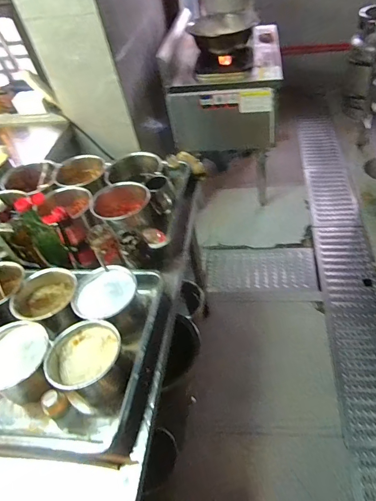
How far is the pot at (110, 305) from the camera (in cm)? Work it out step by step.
Edge pixels: (80, 280), (146, 317)
True size ≈ 16.1 cm
Size in pixels = √((146 − 80)² + (317 − 280)²) = 76 px
Focal length ≈ 350 px
Distance = focal length × true size / size in pixels = 350 × 16.1 / 76 = 74.1 cm
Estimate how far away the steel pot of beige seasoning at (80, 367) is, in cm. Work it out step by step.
Edge pixels: (85, 320), (85, 414)
True size ≈ 17.9 cm
Size in pixels = 414 − 320 = 94 px
Distance = focal length × true size / size in pixels = 350 × 17.9 / 94 = 66.6 cm
